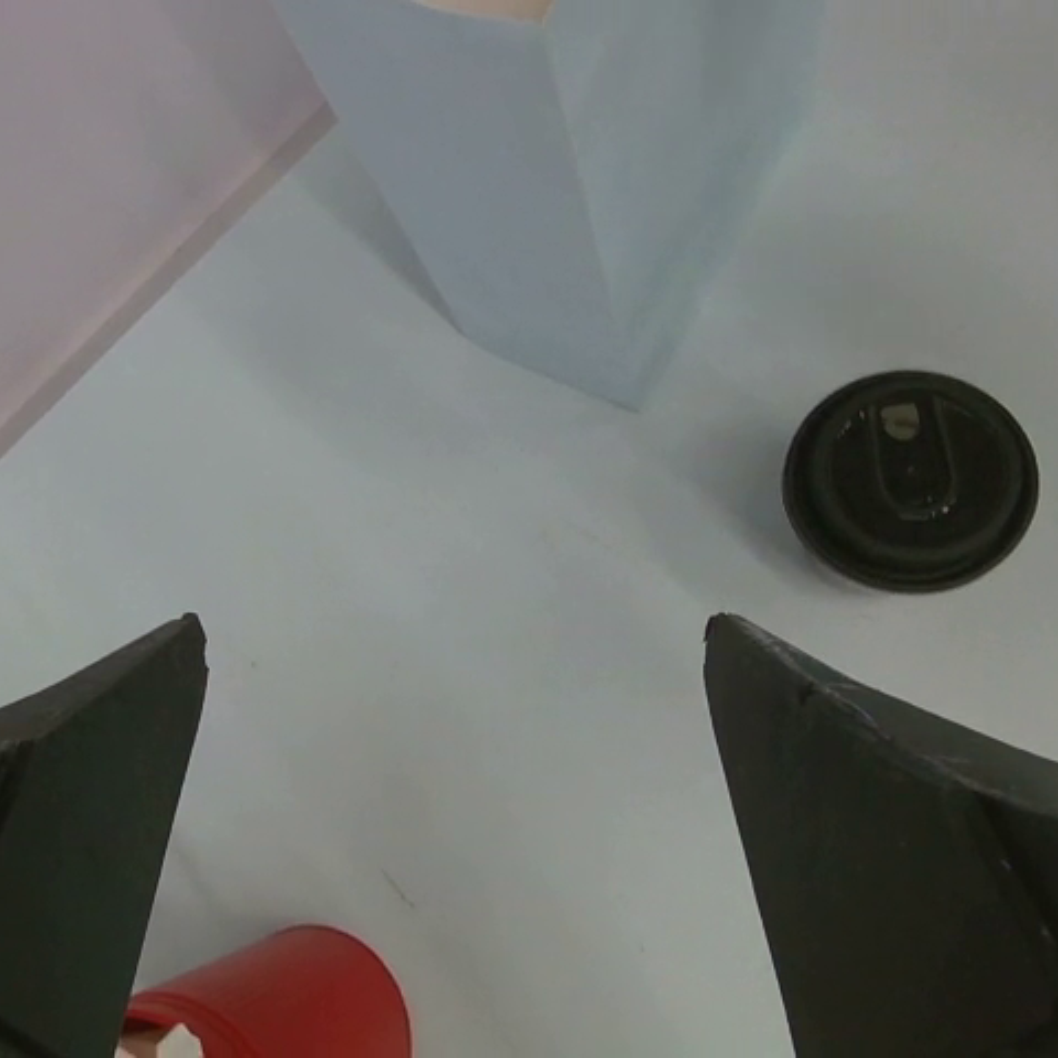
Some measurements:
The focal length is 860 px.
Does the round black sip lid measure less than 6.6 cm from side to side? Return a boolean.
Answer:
False
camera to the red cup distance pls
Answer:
Around 36.8 cm.
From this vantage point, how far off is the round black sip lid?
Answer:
Around 32.6 cm.
